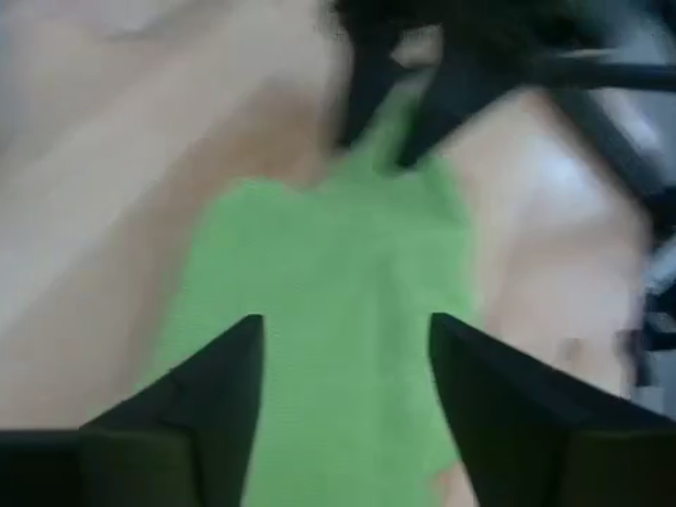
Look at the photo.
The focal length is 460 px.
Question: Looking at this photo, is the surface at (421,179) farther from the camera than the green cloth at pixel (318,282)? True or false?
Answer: True

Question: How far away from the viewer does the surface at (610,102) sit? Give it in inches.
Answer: 22.0 inches

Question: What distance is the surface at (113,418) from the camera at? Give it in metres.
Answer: 0.058 metres

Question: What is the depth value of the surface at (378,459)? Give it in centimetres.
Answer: 26.3 centimetres

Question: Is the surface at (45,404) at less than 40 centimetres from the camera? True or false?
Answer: True

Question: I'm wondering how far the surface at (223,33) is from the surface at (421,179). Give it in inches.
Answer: 6.8 inches

